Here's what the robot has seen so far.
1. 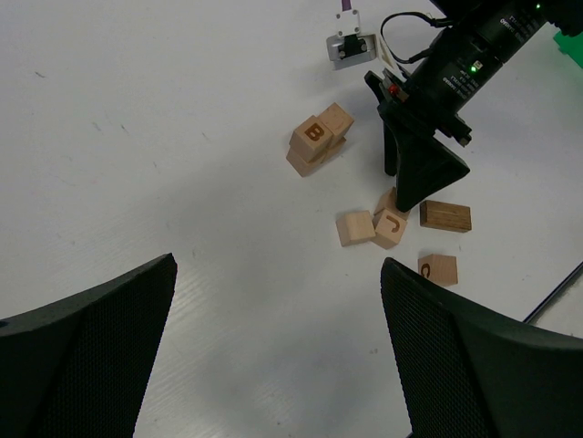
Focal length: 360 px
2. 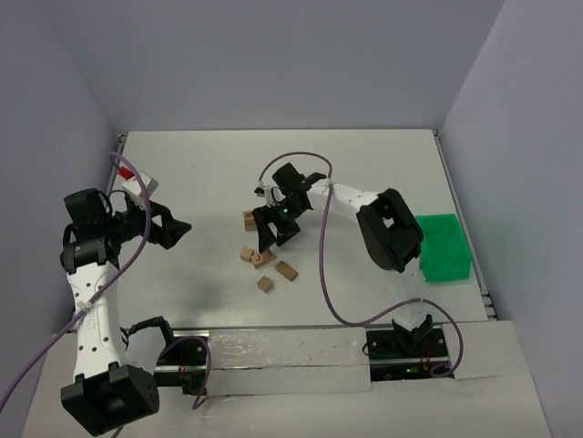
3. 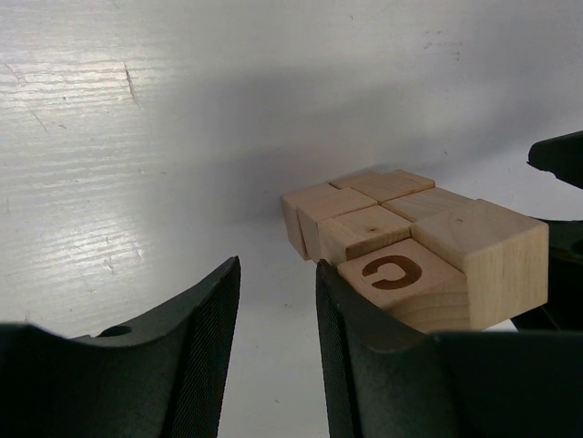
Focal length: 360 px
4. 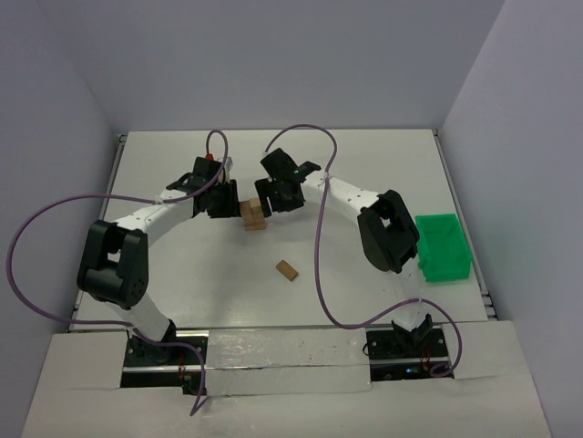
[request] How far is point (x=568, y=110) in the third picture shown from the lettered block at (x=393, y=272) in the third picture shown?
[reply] Around 231 millimetres
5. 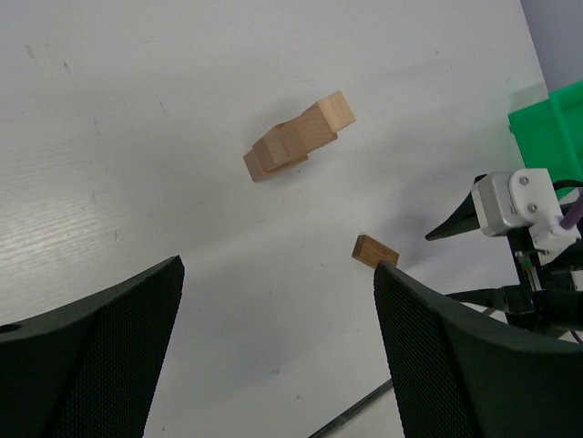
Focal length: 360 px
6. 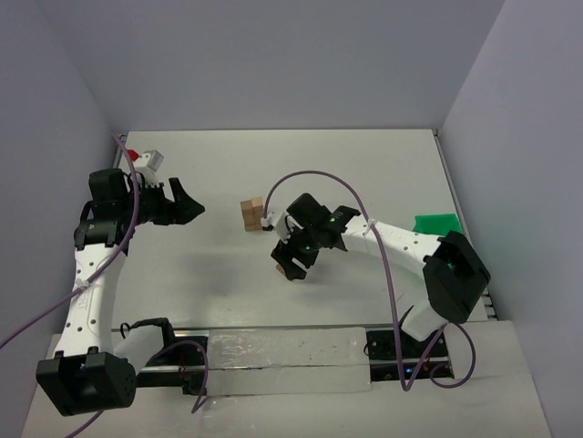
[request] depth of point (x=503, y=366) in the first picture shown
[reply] Around 63 millimetres
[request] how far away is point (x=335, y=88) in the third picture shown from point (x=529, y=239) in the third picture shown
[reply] Around 129 millimetres
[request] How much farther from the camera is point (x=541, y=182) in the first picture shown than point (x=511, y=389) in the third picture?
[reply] 449 millimetres
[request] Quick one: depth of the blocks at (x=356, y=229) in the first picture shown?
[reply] Around 375 millimetres
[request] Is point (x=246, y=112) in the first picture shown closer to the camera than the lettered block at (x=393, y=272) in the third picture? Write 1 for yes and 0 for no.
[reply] 0
